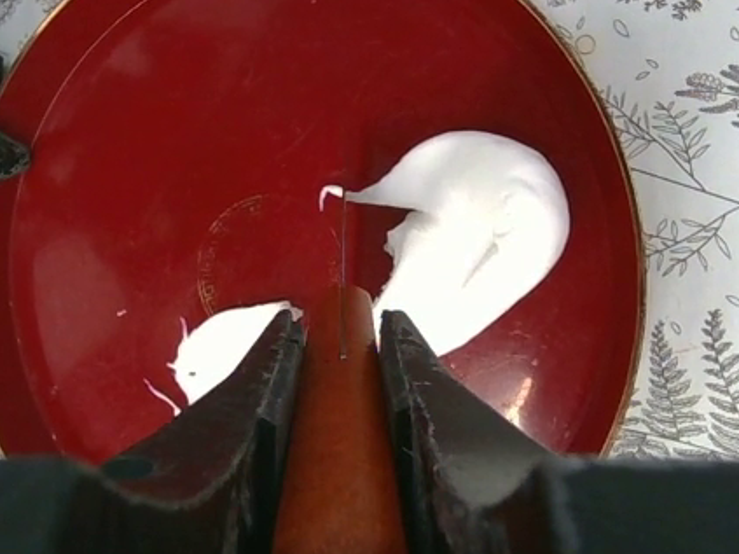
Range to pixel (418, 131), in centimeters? 30.6 cm
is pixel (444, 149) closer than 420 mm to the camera Yes
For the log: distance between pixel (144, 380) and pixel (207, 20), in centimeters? 16.6 cm
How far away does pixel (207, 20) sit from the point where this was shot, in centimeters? 32.9 cm
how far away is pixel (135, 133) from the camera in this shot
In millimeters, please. 343 mm
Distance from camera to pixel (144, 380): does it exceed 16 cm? Yes
